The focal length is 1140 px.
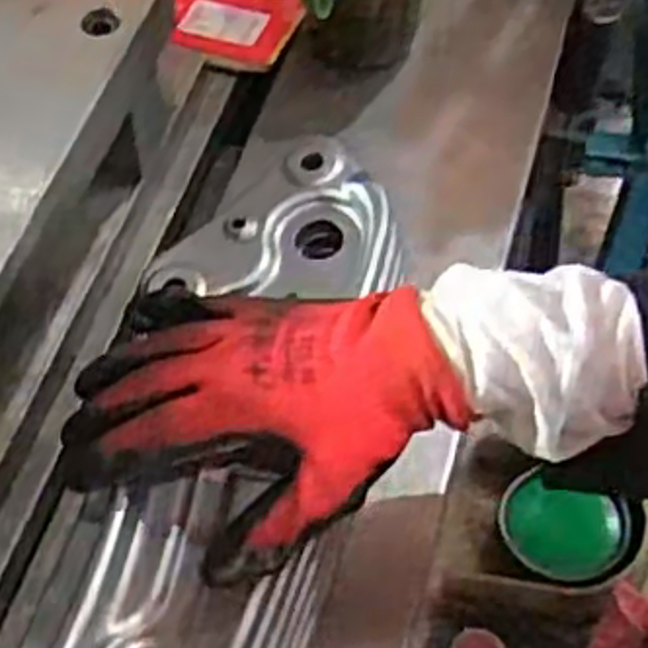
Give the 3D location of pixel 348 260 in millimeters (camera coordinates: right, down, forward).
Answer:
(11, -32, 566)

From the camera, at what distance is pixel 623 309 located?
1.502 feet

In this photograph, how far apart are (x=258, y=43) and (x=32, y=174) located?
0.28m

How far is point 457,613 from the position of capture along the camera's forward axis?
0.68 meters

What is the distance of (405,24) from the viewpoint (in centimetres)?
72.2

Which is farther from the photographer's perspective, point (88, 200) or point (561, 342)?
point (88, 200)

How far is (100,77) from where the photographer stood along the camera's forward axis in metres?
0.55

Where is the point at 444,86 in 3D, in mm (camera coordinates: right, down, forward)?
(75, -151, 728)

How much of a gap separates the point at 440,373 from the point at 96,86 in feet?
0.75

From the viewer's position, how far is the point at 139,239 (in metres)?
0.64

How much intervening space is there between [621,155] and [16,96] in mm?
690

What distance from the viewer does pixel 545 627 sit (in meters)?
0.67

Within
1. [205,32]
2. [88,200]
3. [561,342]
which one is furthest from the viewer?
[205,32]

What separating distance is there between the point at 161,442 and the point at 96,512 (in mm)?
112

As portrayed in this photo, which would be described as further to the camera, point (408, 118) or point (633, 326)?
point (408, 118)

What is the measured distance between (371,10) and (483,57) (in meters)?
0.08

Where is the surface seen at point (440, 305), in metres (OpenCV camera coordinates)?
(0.046, -0.008, 0.465)

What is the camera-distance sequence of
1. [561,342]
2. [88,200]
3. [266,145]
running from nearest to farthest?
[561,342]
[88,200]
[266,145]

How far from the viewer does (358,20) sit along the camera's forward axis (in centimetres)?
71.2

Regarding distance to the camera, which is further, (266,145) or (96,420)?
(266,145)

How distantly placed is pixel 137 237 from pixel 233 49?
0.18 metres

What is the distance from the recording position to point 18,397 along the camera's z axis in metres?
0.56

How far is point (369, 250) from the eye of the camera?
564 millimetres
